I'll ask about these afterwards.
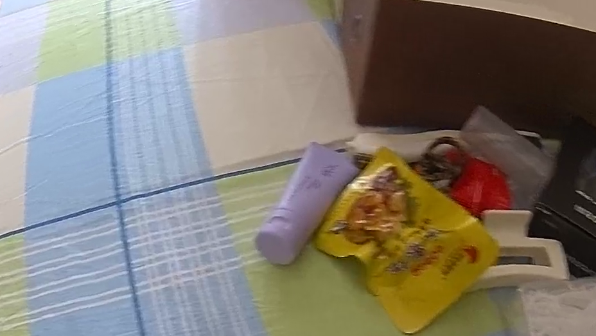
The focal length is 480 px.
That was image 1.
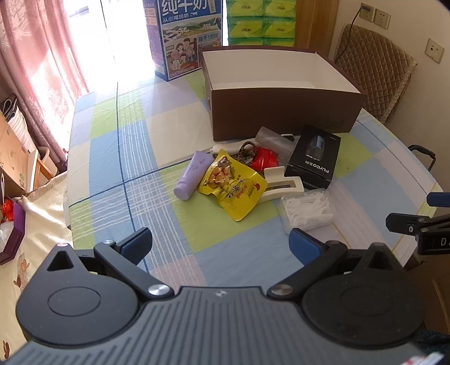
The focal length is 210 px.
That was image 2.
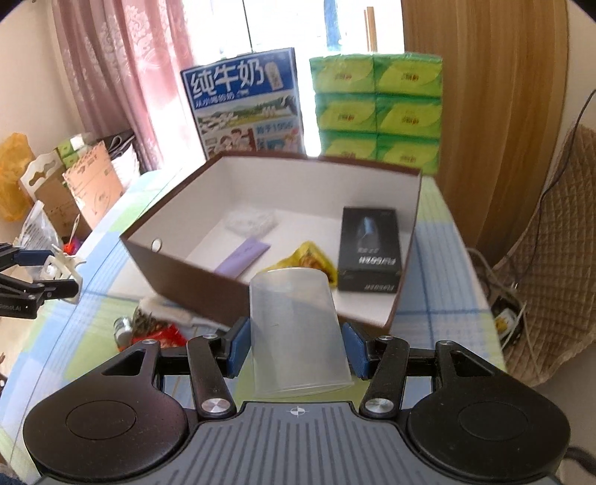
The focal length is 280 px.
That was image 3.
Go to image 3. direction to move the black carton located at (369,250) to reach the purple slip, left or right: left
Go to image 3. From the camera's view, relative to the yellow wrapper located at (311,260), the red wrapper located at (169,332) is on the left.
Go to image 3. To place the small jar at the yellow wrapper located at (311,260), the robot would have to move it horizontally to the right in the image.
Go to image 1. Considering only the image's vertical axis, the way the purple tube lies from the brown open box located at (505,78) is down.
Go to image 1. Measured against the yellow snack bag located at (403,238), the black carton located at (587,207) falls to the right in the image.
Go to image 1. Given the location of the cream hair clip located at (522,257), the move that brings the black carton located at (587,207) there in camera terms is 5.3 centimetres left, 3.4 centimetres down and 0.7 centimetres forward.
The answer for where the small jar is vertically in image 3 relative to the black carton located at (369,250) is down.
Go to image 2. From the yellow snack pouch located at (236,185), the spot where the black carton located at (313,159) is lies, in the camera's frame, 13.4 centimetres right, 4.4 centimetres up and 1.6 centimetres forward.
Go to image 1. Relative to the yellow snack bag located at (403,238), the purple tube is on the left in the image.
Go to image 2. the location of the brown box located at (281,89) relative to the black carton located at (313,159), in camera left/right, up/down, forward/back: 5.0 centimetres left, 12.4 centimetres up and 0.1 centimetres forward
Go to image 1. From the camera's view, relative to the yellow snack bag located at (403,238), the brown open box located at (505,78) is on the right.
